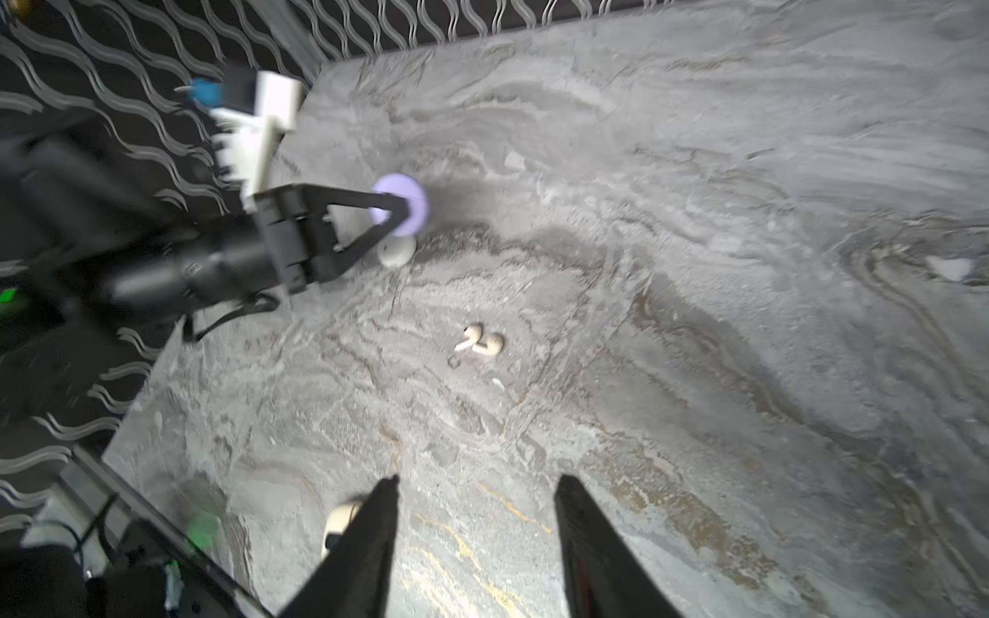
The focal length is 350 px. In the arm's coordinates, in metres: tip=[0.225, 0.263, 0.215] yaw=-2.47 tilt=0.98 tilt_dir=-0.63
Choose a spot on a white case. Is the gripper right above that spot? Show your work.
White case: pixel (397, 253)
Where the gripper would land: (567, 486)
Offset right in the picture ≈ -0.163 m
Offset up in the picture ≈ 0.225 m
Picture right, in the arm's axes = (cos(yaw), sin(yaw)) = (cos(-2.47), sin(-2.47)) = (-0.783, -0.622)
Picture up, in the arm's axes = (-sin(yaw), cos(yaw)) = (0.622, -0.783)
Move = offset right × picture right + offset up × picture up = -0.163 × (-0.783, -0.622) + 0.225 × (0.622, -0.783) = (0.268, -0.075) m
Goal = tip + move = (0.225, 0.263) + (0.268, -0.075) = (0.493, 0.188) m
Length of the move = √(0.268² + (-0.075)²) = 0.278 m
Lined up (within 0.02 m)? 0.278 ≥ 0.02, so no
